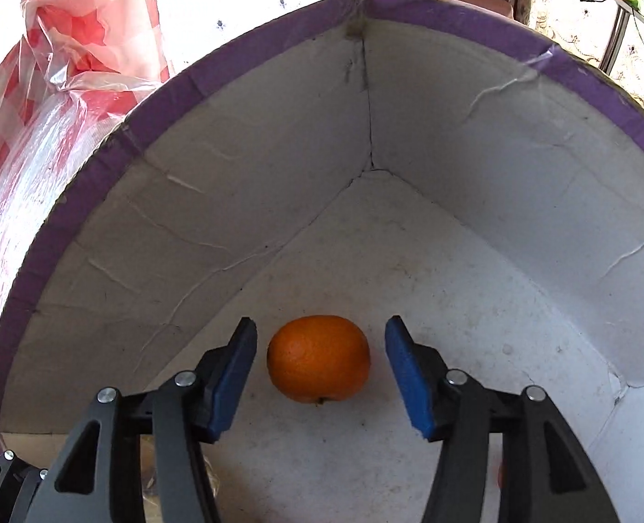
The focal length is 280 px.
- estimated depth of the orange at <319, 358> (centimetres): 10.6
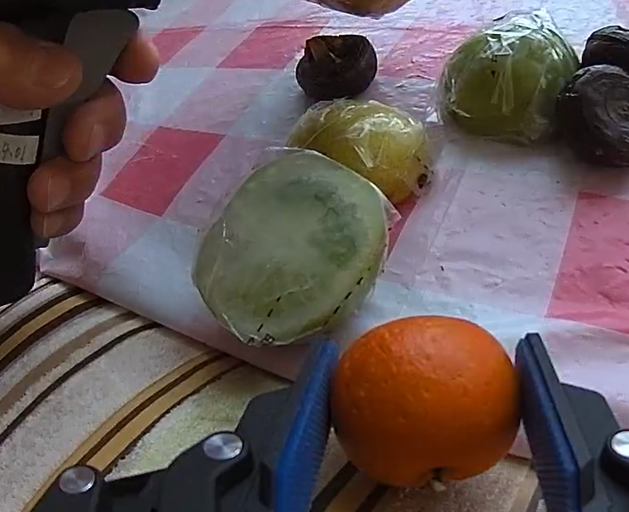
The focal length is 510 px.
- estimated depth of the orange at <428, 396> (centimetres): 9.7
